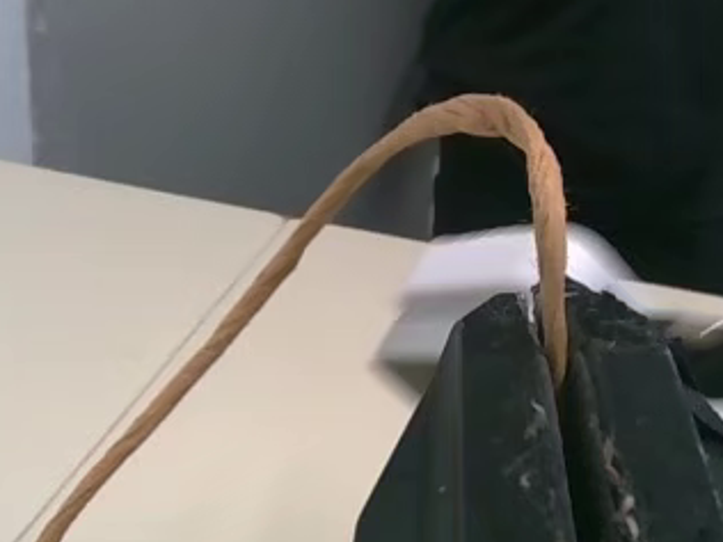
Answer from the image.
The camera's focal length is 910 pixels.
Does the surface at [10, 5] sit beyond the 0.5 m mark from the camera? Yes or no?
yes
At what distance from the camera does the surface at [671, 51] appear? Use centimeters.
Somewhere near 82.8 cm.
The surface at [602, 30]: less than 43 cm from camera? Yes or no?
no
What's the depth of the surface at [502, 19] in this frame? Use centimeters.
I'd say 85.9 cm.
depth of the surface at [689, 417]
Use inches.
Somewhere near 2.6 in.
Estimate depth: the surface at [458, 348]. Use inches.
Somewhere near 3.1 in.
